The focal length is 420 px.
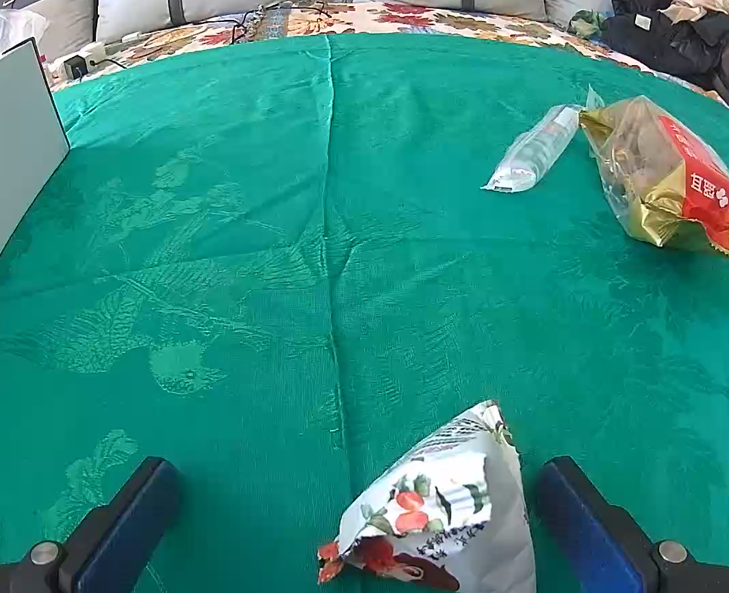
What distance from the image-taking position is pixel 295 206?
18.6 cm

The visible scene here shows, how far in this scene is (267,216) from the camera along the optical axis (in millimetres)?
181

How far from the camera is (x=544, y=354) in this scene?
0.14 m

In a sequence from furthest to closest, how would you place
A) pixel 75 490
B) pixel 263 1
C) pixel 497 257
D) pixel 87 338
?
pixel 263 1 > pixel 497 257 > pixel 87 338 > pixel 75 490

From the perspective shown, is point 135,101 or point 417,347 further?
point 135,101

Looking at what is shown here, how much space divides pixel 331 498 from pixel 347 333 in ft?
0.18

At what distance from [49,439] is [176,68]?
0.38 metres

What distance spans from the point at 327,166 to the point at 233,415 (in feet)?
0.46

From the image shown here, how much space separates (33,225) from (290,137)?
0.16 metres

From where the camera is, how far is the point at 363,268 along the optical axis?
0.16 meters

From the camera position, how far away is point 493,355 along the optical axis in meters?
0.14

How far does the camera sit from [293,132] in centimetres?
23.7

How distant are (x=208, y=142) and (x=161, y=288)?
0.402 feet

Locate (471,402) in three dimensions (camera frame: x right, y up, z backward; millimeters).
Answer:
(33, -32, -123)

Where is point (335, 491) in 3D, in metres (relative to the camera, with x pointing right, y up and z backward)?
(-0.008, -0.052, -0.104)

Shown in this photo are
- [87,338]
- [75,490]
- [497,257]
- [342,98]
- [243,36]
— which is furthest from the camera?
[243,36]

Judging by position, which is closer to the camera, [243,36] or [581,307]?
[581,307]

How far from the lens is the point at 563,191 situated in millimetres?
204

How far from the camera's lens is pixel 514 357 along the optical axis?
0.13 meters

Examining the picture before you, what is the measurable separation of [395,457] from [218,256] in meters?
0.11

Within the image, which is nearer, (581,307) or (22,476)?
(22,476)

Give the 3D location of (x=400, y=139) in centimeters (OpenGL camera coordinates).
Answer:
(2.1, 9.1, -23.0)

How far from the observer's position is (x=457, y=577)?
0.241ft
